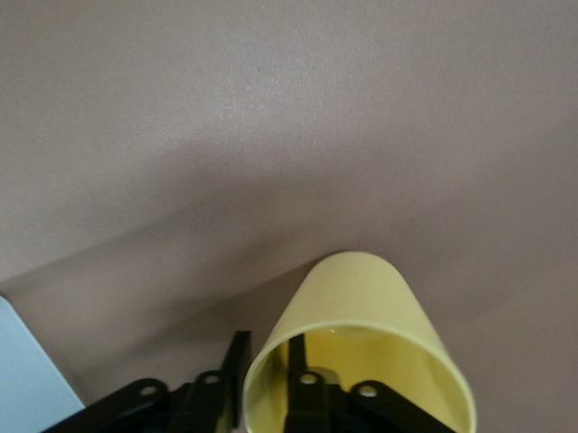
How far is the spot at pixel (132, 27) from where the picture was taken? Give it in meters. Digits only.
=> 0.162
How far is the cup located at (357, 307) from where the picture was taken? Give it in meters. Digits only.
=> 0.122
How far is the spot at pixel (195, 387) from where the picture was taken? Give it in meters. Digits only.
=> 0.114
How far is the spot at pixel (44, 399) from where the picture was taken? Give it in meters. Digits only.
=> 0.196
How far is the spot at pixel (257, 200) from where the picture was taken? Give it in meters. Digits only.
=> 0.186
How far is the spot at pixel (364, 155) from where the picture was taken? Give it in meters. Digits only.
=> 0.186
